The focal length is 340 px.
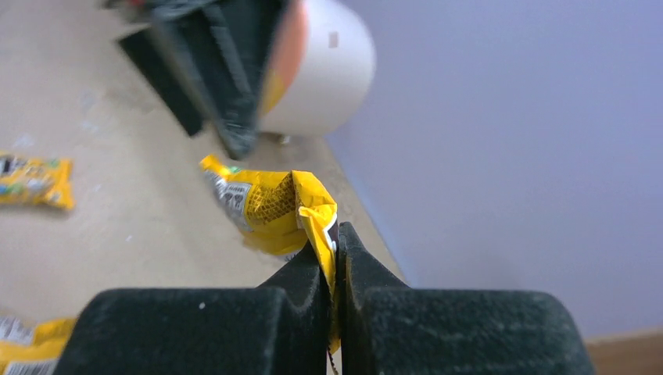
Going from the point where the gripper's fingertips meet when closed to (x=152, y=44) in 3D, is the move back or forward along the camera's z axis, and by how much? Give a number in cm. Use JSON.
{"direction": "forward", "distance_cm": 7.1}

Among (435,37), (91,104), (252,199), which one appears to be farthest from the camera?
(435,37)

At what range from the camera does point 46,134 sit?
38.8cm

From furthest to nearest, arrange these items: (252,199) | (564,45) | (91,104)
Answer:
1. (564,45)
2. (91,104)
3. (252,199)

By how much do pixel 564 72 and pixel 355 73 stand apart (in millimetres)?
345

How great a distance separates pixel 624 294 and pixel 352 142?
0.581 metres

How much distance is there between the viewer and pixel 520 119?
59.7cm

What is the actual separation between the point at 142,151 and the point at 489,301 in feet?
1.696

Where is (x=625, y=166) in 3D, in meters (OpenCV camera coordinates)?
(0.457, -0.043, 0.534)

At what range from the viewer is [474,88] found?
2.046ft

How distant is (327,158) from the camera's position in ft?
2.497

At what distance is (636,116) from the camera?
51.3cm

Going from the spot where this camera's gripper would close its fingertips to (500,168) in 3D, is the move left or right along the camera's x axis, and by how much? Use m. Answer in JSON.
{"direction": "right", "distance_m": 0.306}

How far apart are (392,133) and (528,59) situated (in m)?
0.276

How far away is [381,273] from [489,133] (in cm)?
61.8

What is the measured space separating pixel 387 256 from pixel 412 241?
69mm

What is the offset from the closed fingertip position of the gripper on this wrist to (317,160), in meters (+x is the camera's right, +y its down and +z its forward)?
(-0.042, -0.085, 0.582)

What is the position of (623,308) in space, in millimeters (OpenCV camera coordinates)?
(494, 199, 579)

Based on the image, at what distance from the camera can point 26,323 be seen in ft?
1.015

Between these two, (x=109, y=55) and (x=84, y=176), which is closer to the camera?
(x=84, y=176)

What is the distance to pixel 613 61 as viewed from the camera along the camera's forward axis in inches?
20.20

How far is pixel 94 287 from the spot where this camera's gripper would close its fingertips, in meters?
0.340

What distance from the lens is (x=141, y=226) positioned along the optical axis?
417 millimetres

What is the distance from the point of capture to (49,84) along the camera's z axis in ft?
1.362

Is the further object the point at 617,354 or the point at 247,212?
the point at 617,354

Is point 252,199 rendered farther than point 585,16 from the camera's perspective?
No

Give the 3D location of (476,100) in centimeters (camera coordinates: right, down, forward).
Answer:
(25.7, -17.2, 62.6)
